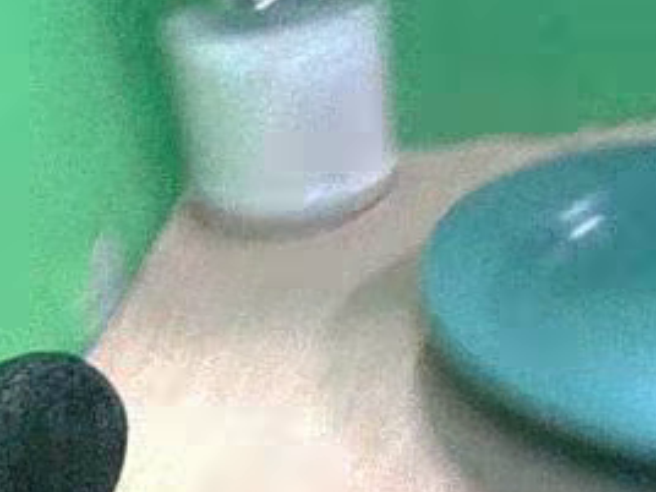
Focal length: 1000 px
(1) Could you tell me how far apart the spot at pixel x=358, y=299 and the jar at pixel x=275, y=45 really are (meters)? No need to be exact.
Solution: Roughly 0.12 m.
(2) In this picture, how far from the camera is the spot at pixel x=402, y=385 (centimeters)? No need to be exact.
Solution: Roughly 36 cm.
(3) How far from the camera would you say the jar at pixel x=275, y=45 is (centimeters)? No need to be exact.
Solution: Roughly 44 cm.
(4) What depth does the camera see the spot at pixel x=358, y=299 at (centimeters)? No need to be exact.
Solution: Roughly 41 cm.
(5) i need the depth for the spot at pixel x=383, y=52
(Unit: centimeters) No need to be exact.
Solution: Roughly 49 cm.
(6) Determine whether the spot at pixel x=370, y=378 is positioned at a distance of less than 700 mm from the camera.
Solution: Yes.
